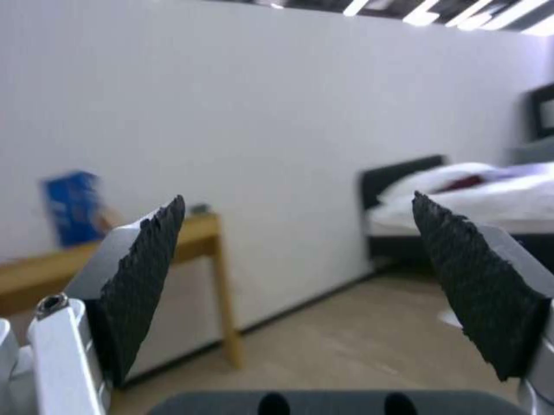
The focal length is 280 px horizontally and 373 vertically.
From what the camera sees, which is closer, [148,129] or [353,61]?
[148,129]

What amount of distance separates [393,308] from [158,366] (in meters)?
1.76

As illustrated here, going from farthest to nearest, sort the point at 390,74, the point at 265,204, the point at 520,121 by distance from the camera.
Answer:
the point at 520,121 > the point at 390,74 > the point at 265,204

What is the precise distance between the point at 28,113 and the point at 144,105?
0.65 metres

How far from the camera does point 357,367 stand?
1551mm

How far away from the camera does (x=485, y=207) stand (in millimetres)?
1867

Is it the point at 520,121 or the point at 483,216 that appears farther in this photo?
the point at 520,121

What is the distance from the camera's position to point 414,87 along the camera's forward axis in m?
3.27

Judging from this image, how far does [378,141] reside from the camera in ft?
9.86

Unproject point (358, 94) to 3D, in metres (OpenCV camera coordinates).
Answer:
(0.843, -0.898, 2.911)

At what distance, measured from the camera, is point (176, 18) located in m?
2.14

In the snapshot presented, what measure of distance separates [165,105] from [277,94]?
0.95m

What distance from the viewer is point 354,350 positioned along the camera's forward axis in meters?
1.72

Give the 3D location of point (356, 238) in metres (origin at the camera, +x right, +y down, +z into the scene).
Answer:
(0.792, 0.214, 2.823)

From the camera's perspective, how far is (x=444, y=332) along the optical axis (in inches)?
65.03

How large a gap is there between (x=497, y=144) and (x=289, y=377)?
406.8 centimetres

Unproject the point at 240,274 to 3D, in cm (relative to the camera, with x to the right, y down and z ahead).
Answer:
(-29.9, 39.7, 230.3)

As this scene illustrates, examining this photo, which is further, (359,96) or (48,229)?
(359,96)

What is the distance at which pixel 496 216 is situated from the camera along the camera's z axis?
1.80 m

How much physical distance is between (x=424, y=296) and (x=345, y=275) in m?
0.74

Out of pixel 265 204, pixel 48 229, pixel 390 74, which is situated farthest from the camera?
pixel 390 74

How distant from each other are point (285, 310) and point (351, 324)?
610 millimetres

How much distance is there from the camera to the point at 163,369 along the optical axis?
2058mm
